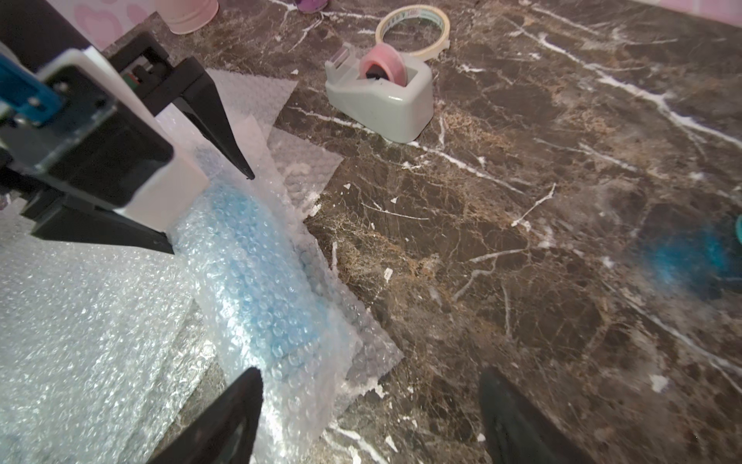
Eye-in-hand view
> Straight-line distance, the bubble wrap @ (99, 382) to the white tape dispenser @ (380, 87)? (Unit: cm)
A straight line from the bubble wrap @ (99, 382) to the white tape dispenser @ (380, 87) would be 35.2 centimeters long.
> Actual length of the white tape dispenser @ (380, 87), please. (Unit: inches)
The true length of the white tape dispenser @ (380, 87), not its pixel size, is 4.7 inches.
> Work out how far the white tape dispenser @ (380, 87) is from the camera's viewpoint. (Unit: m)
The white tape dispenser @ (380, 87) appears at a camera distance of 0.238 meters.
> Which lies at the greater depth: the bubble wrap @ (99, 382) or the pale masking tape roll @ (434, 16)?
Of the two, the bubble wrap @ (99, 382) and the pale masking tape roll @ (434, 16), the farther is the pale masking tape roll.
